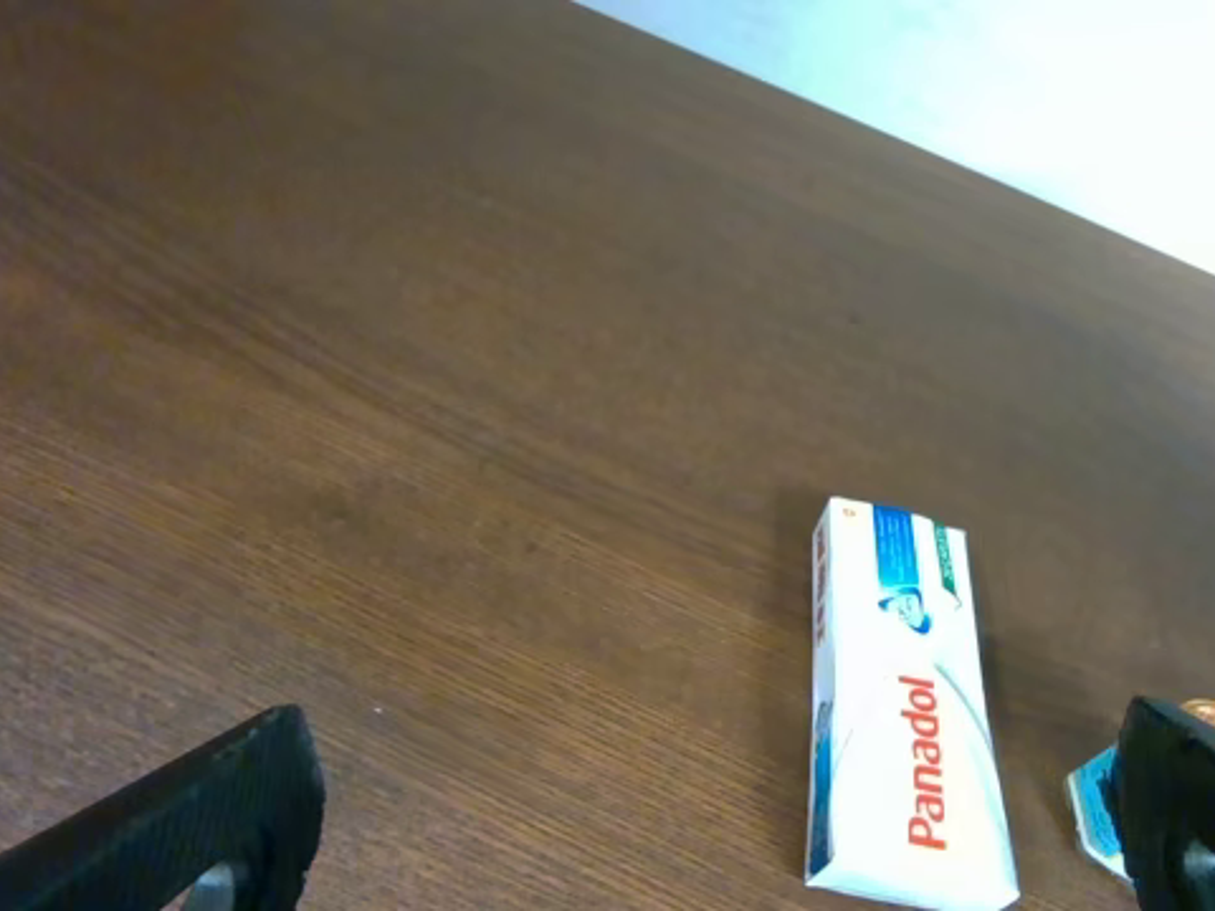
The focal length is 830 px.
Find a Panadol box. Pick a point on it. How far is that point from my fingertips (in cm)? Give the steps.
Where the fingertips would meet: at (719, 748), depth ~ 9.5 cm
Panadol box: at (909, 846), depth ~ 20.6 cm
Ahead = object depth - fingertip depth = 20.6 - 9.5 = 11.1 cm
Right of the fingertips ~ 4.7 cm
Down from the fingertips ~ 6.4 cm
Distance = sqrt(ahead**2 + right**2 + down**2) = sqrt(11.1**2 + 4.7**2 + 6.4**2) = 13.6 cm
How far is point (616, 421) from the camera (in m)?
0.316
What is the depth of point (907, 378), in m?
0.386
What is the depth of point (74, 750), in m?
0.194
